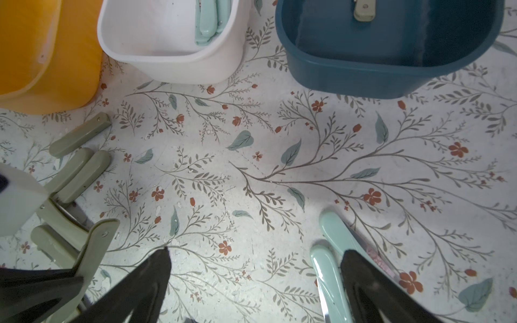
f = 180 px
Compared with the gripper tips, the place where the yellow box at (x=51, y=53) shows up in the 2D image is higher.
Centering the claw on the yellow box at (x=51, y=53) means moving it 24.3 centimetres left and 9.6 centimetres up.
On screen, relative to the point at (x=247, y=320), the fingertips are higher.
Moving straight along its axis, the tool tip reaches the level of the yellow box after 17.6 centimetres.
